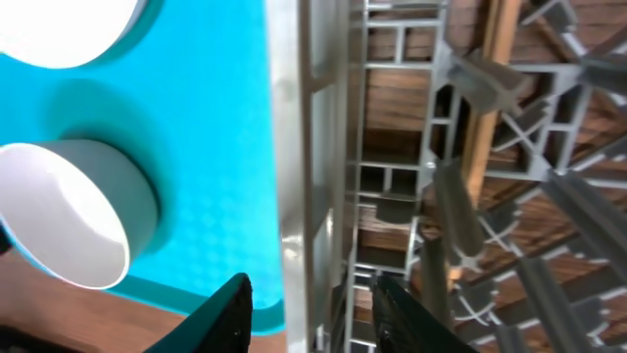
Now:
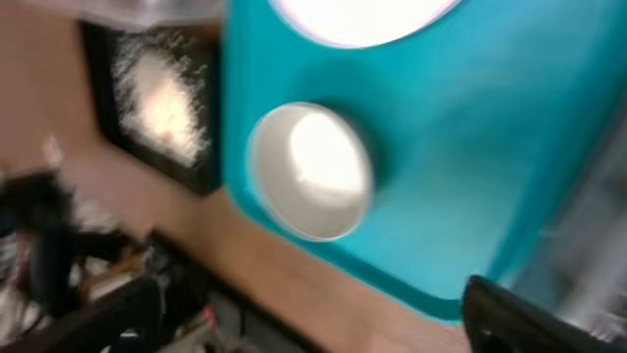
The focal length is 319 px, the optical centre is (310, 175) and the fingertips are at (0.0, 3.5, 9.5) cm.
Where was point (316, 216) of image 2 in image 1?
[93, 262]
